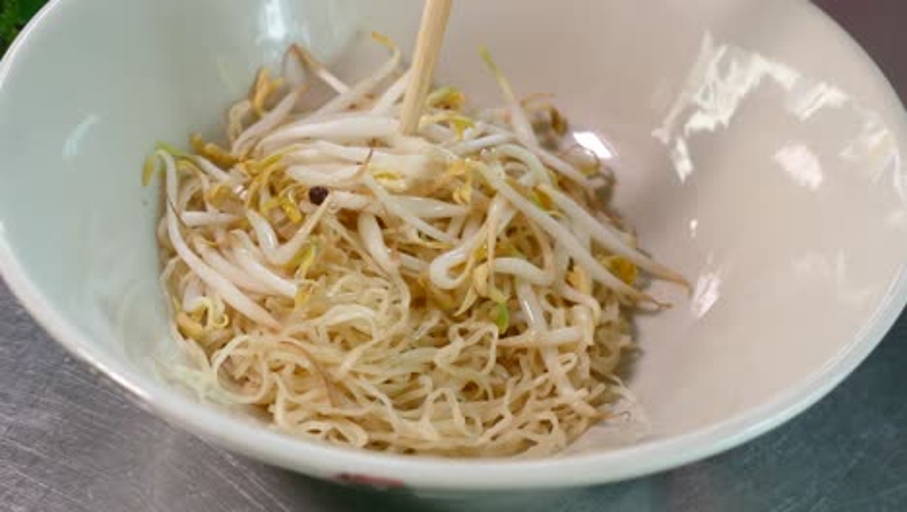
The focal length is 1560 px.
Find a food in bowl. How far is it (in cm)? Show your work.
Position in the image: (398, 268)
Opposite edges: (146, 179), (630, 330)
Size in pixels = √((630 - 146)² + (330 - 179)²) = 507 px
Physical size ≈ 11.5 cm
Distance from the camera = focal length · physical size / size in pixels = 1560 · 11.5 / 507 = 35.4 cm
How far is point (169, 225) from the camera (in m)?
0.36
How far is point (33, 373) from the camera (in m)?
0.37
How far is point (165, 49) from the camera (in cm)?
37.5
